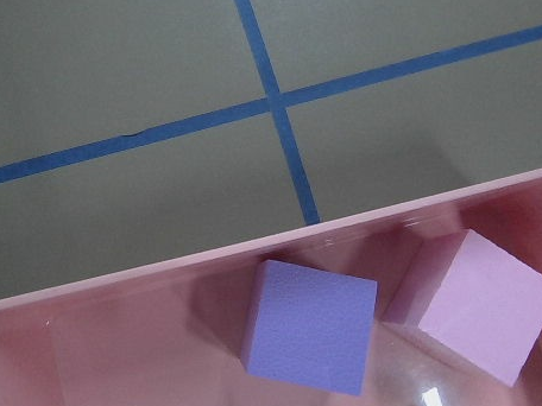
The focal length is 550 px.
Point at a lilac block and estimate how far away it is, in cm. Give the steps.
Pixel: (310, 315)
Edges: (298, 384), (321, 271)
Size in the image = √((321 − 298)² + (384 − 271)²) = 115 px
True size ≈ 6.1 cm
Distance from the camera = focal length × true size / size in the image = 550 × 6.1 / 115 = 29.2 cm
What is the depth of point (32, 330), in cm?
31.1
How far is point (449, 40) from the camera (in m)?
0.387
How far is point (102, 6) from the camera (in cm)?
36.9
